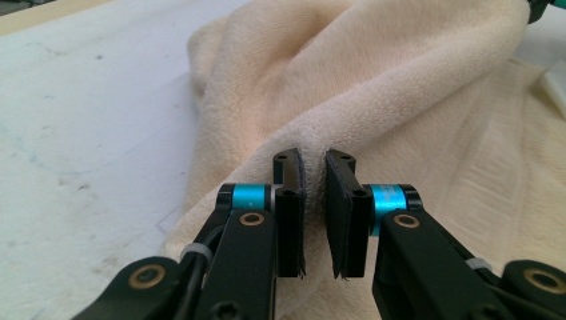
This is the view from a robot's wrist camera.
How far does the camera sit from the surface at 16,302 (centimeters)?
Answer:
13.3 cm
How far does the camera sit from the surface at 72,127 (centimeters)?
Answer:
20.3 cm
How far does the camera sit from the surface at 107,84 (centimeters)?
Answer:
23.4 cm
